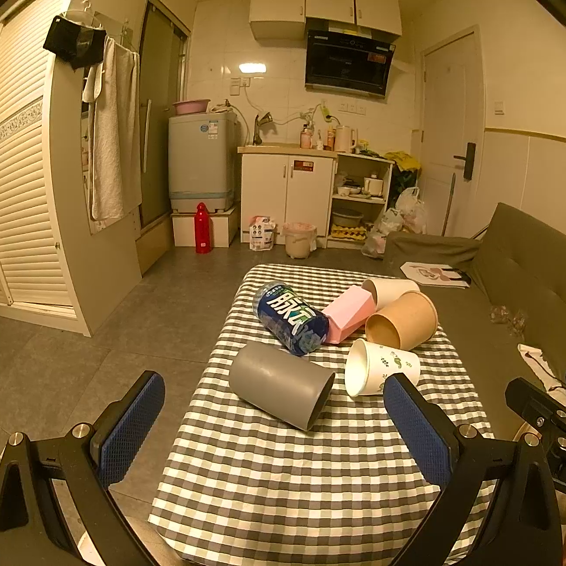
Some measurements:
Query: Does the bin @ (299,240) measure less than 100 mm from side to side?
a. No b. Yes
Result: a. No
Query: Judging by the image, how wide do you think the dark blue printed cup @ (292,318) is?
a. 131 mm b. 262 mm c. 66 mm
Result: c. 66 mm
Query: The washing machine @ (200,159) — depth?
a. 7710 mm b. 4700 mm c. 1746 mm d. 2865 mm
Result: c. 1746 mm
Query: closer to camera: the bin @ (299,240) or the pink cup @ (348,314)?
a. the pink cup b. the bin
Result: a. the pink cup
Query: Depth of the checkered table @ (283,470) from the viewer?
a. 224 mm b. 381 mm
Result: a. 224 mm
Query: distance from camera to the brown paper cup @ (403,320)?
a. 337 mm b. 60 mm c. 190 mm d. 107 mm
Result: a. 337 mm
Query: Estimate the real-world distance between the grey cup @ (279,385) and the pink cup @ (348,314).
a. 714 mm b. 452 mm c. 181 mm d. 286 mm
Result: c. 181 mm
